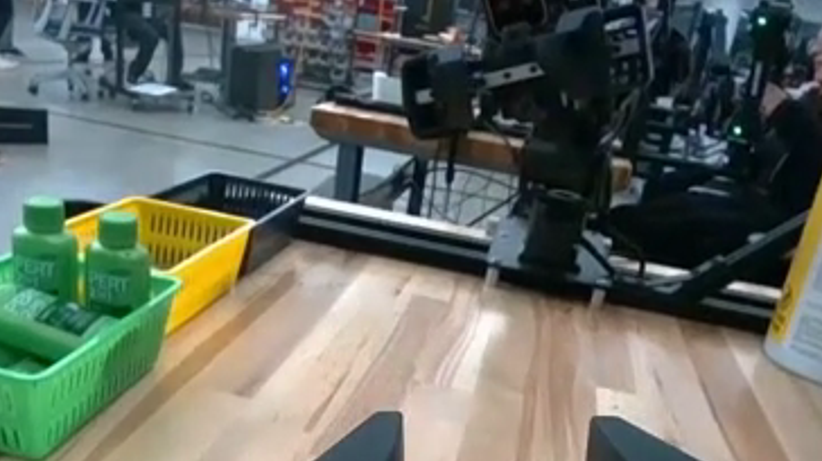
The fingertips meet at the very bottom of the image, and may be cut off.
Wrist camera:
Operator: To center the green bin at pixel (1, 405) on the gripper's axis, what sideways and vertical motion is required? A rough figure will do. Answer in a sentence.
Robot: Shift 22 cm to the left and 10 cm down.
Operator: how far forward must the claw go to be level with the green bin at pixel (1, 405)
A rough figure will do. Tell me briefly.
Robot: The green bin at pixel (1, 405): 22 cm.
